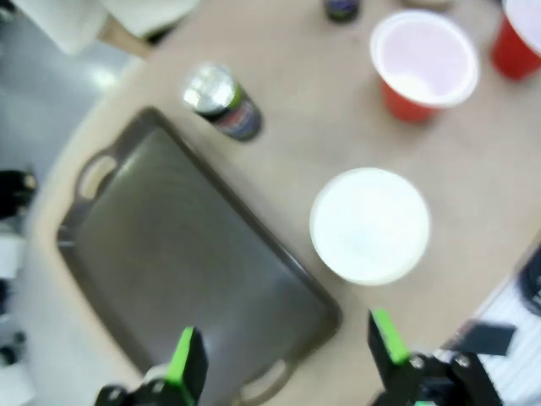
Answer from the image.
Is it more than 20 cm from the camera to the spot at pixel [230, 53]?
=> Yes
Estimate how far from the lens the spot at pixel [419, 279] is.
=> 31.8 cm
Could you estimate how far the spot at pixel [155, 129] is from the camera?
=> 40.0 cm
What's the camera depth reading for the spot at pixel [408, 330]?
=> 31.8 cm
